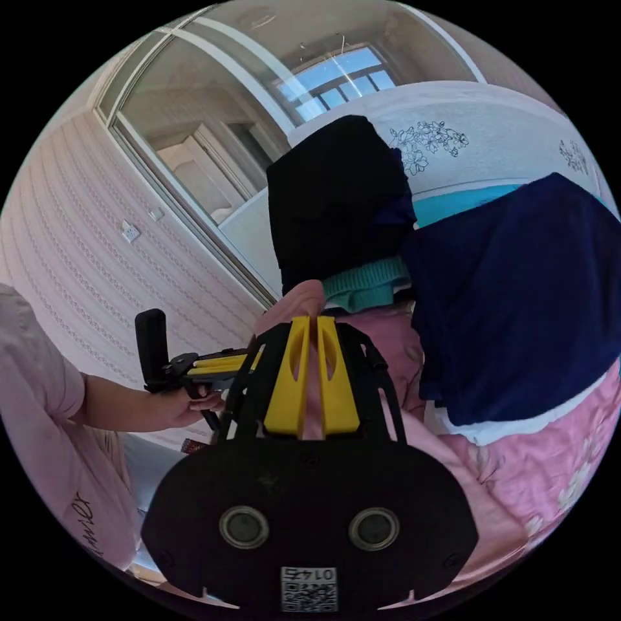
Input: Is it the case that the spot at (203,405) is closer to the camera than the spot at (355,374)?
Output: no
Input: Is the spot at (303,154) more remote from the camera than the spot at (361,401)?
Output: yes
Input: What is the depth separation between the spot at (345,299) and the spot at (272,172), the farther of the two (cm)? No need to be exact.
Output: 6 cm
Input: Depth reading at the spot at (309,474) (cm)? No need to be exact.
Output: 4 cm
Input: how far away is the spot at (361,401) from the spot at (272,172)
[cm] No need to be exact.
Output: 50 cm
